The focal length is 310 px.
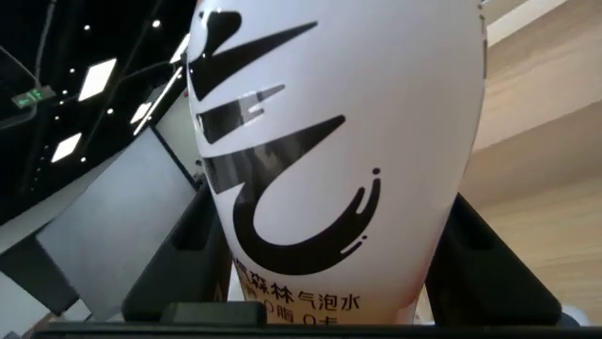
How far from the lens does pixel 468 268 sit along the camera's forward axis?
73mm

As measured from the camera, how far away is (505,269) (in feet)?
0.238

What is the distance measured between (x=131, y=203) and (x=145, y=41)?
12.899 feet

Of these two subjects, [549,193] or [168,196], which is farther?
[168,196]

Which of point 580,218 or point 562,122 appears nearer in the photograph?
point 580,218

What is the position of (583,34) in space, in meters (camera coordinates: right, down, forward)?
(0.318, -0.150, 0.344)

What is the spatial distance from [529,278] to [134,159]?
661mm

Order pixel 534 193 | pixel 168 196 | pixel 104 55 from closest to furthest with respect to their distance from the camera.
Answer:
pixel 534 193 → pixel 168 196 → pixel 104 55

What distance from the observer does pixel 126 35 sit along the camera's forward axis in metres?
3.530

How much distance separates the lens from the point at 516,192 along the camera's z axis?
375 millimetres

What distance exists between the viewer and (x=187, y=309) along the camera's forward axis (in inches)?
2.41

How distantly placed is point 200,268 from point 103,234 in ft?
2.541

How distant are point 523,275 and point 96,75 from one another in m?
4.540

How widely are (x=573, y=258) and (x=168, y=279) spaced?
0.339 meters

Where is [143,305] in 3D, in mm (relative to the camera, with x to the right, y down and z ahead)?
(-32, 28, 63)

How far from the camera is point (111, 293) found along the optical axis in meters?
0.791

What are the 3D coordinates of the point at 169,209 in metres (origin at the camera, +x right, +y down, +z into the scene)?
(-0.273, 0.086, 0.659)

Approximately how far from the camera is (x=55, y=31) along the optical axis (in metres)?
2.855

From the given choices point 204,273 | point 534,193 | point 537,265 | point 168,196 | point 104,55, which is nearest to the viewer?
point 204,273

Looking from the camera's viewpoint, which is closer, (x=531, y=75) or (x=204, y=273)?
(x=204, y=273)

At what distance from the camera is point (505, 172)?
16.50 inches

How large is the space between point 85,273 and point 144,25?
366.6 cm

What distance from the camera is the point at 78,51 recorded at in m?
3.228
